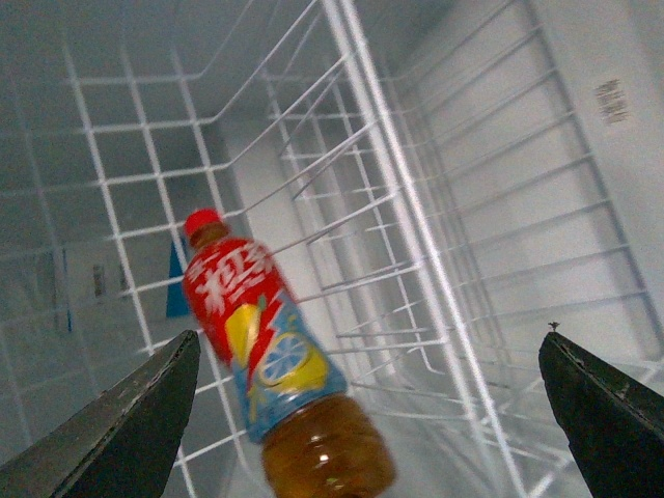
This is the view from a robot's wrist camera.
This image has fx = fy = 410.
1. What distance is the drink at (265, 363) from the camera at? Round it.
About 0.24 m.
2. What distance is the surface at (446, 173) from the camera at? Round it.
About 0.50 m.
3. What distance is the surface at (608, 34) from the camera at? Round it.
About 0.33 m.
